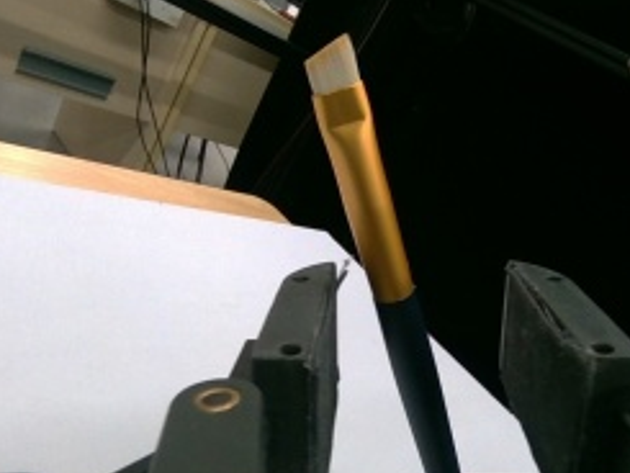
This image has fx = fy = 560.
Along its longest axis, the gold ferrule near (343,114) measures 4cm.
